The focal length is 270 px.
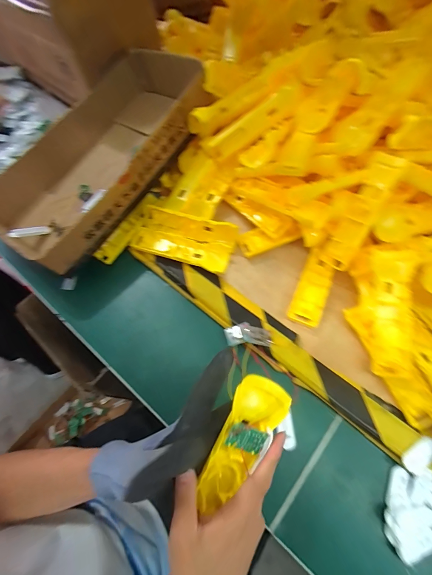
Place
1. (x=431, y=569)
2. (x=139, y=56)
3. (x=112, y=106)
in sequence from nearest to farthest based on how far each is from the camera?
(x=431, y=569) < (x=139, y=56) < (x=112, y=106)

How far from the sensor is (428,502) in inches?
12.37

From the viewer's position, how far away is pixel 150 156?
1.452ft

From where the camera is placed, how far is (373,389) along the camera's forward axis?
1.188ft

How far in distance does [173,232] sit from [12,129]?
518mm

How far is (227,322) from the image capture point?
42.0 centimetres

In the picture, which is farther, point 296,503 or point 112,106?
point 112,106

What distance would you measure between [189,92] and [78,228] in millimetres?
275

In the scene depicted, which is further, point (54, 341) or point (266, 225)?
point (54, 341)

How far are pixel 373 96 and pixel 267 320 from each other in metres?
0.346

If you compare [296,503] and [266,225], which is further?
[266,225]

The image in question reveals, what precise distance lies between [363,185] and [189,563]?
0.473 meters

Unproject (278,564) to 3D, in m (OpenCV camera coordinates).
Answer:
(0.197, 0.873, 0.862)

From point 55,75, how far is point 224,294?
24.26 inches

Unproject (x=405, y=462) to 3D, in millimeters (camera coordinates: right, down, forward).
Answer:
(226, 209, 327)

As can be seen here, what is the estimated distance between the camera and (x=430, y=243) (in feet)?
1.238

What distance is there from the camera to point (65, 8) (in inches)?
16.25

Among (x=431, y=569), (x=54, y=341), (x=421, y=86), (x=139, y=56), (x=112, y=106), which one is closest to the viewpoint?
(x=431, y=569)

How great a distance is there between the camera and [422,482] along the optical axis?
32.3cm

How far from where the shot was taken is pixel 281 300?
41.5 cm

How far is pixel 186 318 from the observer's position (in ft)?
1.428

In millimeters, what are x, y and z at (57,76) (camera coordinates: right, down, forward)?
(-342, -456, 591)

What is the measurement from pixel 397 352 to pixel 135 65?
66.1cm
